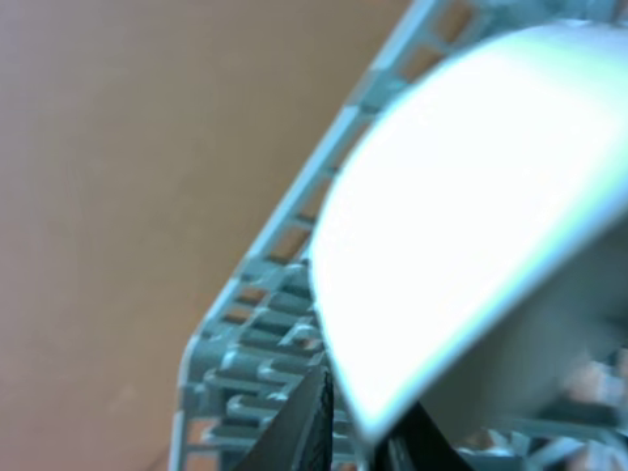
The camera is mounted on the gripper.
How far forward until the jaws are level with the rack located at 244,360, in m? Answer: 0.294
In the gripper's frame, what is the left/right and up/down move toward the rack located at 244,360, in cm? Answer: left 12.0 / down 25.0
